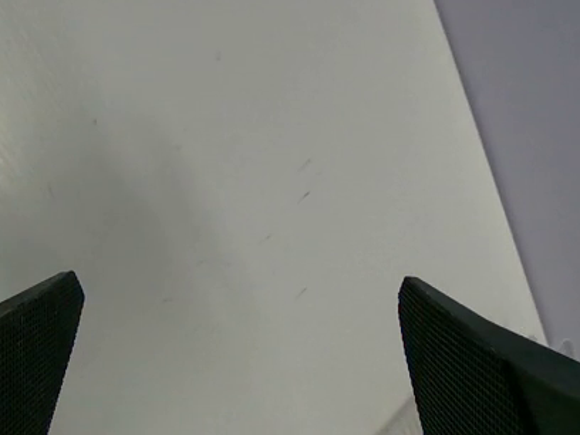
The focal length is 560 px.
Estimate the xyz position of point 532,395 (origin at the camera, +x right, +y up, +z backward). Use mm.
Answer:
(33, -25, -78)

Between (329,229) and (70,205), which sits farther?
(329,229)

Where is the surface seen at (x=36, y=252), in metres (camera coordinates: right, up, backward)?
(-0.166, -0.023, -0.354)

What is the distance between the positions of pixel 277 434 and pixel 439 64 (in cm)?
41.2

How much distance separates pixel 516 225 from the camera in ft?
2.358

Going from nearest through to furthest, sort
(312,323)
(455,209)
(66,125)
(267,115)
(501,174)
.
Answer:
(66,125) < (267,115) < (312,323) < (455,209) < (501,174)

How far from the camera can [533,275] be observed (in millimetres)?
747

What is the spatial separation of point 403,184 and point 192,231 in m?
0.247

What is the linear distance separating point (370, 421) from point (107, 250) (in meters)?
0.325

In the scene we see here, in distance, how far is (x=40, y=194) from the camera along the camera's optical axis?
0.354 metres

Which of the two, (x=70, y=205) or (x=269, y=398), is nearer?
(x=70, y=205)

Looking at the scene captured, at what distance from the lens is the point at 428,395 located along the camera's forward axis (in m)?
0.123

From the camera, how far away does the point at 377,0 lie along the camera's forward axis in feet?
1.784

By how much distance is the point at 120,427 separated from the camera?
395 millimetres

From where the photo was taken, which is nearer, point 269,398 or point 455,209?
point 269,398

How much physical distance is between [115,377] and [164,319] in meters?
0.054

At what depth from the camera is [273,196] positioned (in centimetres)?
47.3

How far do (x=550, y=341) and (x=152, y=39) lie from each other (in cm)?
67.7

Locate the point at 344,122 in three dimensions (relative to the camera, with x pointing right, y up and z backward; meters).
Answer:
(0.050, 0.088, -0.522)

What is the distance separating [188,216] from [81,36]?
5.84 inches

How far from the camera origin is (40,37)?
351mm

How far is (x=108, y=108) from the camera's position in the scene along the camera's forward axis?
0.381 metres

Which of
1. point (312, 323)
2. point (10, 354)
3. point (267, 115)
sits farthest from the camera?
point (312, 323)
